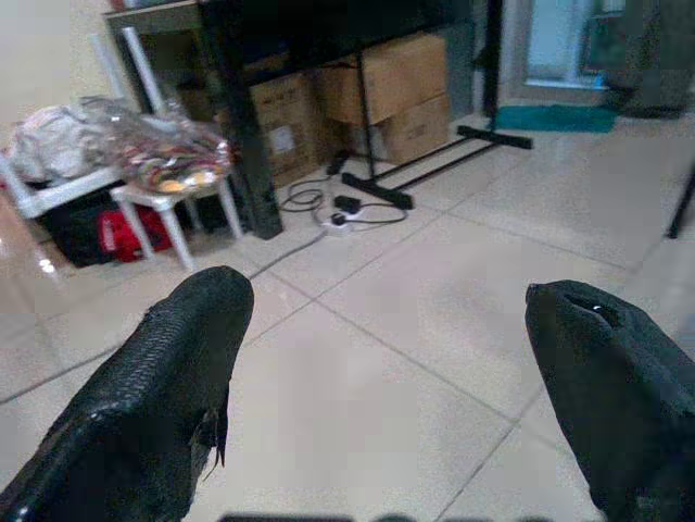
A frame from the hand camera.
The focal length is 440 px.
What's the depth of pixel <295, 285> in this frame? Give it in m. A rough figure will do. Leave out the unit.
1.2
Need depth of pixel <395, 249> from the camera. Give it in m. A rough figure will do. Leave out the unit.
1.2
Depth reading at pixel <324, 218>? Give it in m. A rough figure will do. Leave out the unit.
1.4
Length of the straight line joining pixel <324, 218> and pixel <60, 185>? Give it in m. A rough figure will do. Leave out the unit.
0.8
